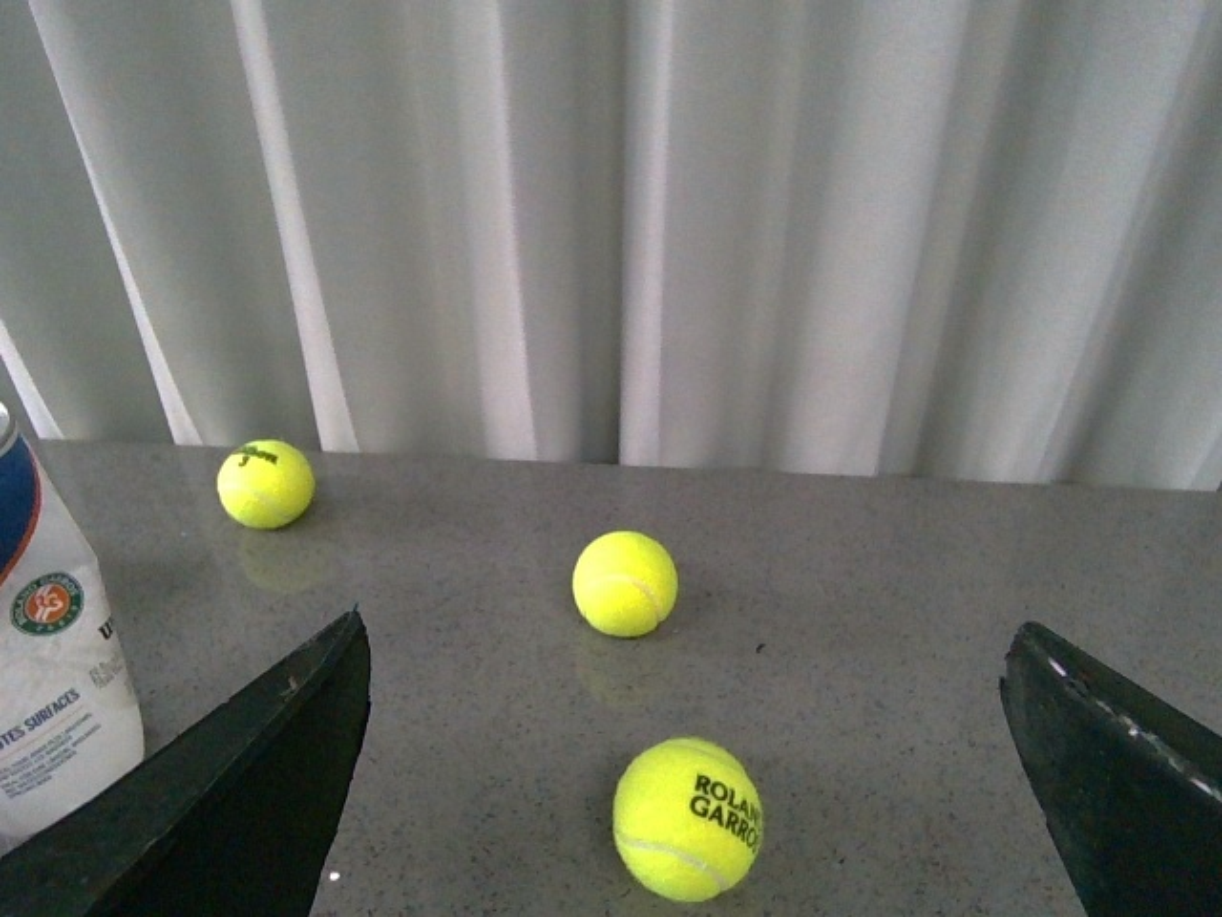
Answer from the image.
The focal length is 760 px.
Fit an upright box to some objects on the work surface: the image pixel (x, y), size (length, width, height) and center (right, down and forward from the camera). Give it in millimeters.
1. yellow tennis ball: [688, 816], [62, 52, 65], [34, 170, 337] mm

